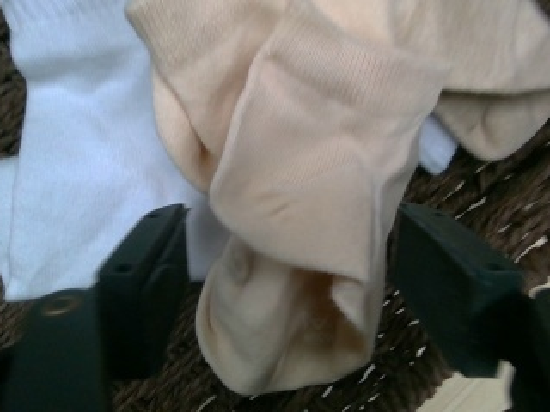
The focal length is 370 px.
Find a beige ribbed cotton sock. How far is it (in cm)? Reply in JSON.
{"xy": [341, 95], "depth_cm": 11.2}
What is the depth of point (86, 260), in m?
0.129
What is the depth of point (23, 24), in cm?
11.4
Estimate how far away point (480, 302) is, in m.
0.068
